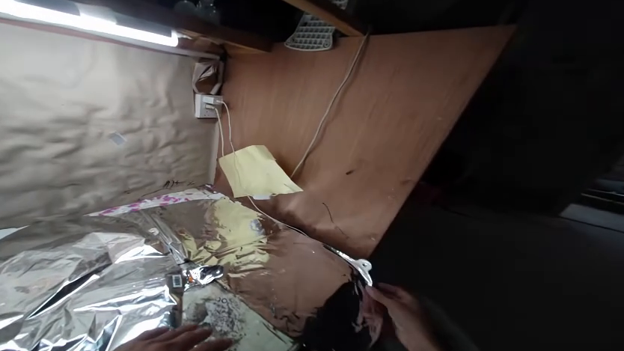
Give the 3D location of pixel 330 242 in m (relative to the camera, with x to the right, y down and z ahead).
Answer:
(0.040, 0.228, 0.653)

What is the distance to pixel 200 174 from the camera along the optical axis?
778 millimetres

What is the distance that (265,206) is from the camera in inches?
28.36

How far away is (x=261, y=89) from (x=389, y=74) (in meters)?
0.297

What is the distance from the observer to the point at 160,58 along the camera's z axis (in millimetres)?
470

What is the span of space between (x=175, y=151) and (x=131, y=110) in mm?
206

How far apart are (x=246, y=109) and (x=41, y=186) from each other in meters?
0.562

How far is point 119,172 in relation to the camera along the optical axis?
1.680 feet

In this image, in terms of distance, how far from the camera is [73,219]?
475 millimetres

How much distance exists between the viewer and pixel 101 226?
0.481 metres

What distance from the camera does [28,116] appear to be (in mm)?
290

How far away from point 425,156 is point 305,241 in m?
0.369

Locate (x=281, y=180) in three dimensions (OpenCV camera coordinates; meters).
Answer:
(-0.079, 0.017, 0.591)

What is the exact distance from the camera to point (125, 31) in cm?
26.9

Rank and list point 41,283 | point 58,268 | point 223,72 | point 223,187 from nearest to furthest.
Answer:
point 41,283, point 58,268, point 223,72, point 223,187

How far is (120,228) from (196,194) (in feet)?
0.920

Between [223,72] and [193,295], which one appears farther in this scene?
[223,72]

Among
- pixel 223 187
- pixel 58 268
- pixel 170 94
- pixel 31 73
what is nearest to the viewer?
pixel 31 73

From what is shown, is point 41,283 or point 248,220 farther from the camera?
point 248,220

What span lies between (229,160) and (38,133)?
1.495 ft

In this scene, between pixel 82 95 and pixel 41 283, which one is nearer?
pixel 41 283

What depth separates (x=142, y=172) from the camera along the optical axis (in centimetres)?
57.9

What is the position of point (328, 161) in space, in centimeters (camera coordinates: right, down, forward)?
(3.3, -4.2, 57.4)
